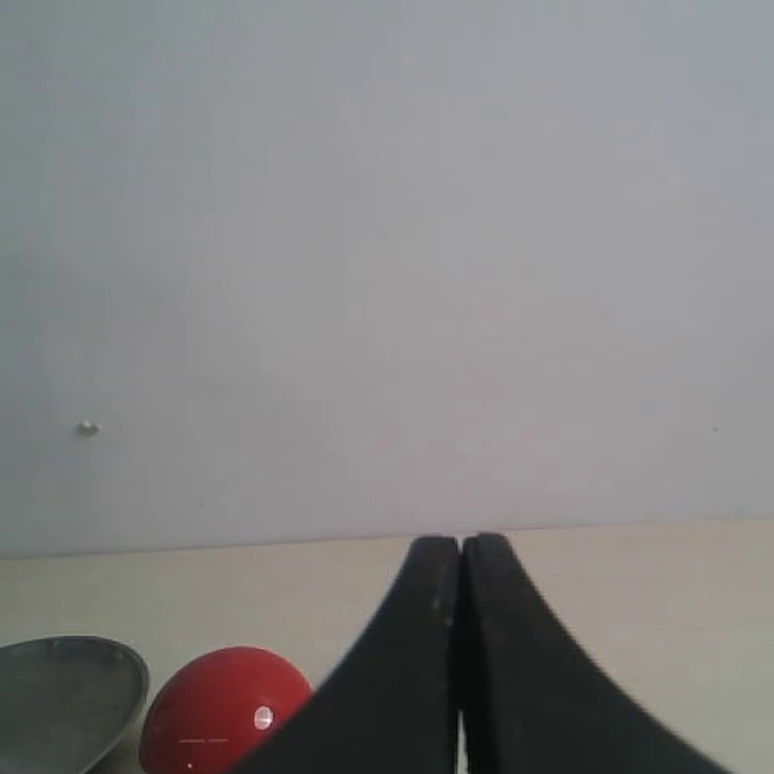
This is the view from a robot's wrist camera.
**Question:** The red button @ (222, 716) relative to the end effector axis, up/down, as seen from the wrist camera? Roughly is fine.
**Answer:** 23 cm down.

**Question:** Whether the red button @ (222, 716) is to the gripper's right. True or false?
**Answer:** False.

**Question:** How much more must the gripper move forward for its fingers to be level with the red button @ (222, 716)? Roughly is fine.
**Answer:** Roughly 23 cm.

